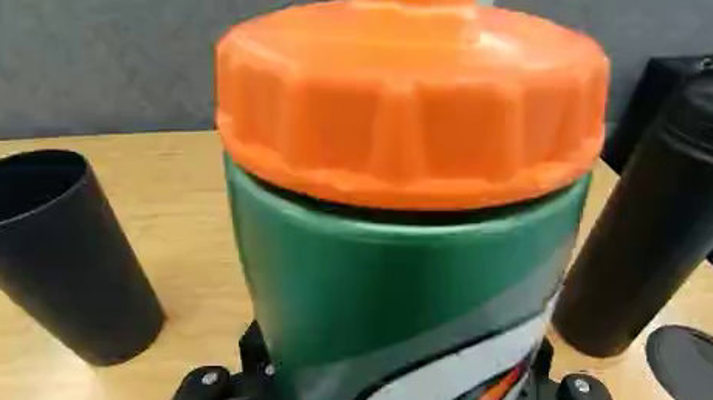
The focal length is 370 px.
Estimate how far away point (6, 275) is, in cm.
22.0
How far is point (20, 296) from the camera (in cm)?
23.6
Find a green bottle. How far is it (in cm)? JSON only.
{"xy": [386, 261], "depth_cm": 5.3}
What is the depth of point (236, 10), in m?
0.552
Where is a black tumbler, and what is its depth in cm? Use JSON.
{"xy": [31, 217], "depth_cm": 20.6}
